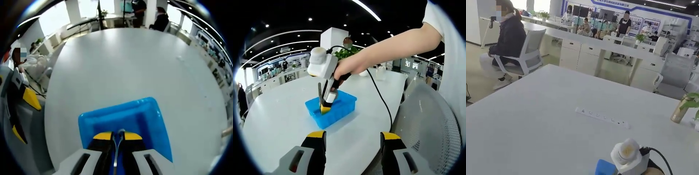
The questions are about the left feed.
What's the depth of the white counter seen at (127,65) in this frame (metres)? Answer: 0.223
How much farther off is the point at (151,76) than the blue container seen at (149,120) (metres)? Answer: 0.072
What's the depth to the point at (72,152) (metres)? Answer: 0.113
